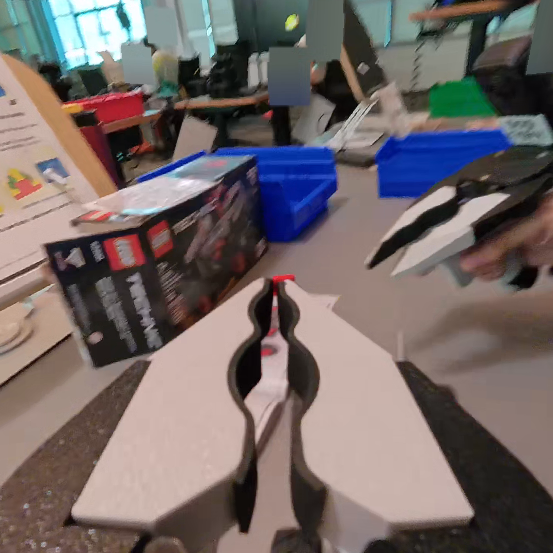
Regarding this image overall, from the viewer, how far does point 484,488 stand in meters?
0.07

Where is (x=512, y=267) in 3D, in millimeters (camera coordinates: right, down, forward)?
(206, -6, 366)

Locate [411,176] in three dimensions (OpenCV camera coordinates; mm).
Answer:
(250, -179, 797)

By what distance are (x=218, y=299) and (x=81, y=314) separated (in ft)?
0.55

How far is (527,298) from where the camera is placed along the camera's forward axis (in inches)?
18.16

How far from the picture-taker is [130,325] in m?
0.43

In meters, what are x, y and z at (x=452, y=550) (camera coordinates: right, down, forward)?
(0.026, 0.040, 0.056)

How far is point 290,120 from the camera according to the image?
4524mm

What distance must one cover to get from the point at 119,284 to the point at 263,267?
0.24m

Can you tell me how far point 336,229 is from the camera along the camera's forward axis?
2.328ft

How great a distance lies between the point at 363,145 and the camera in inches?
54.74

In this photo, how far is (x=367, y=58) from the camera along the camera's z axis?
138.5 centimetres

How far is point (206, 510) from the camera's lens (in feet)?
0.21

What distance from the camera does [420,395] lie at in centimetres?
8.5
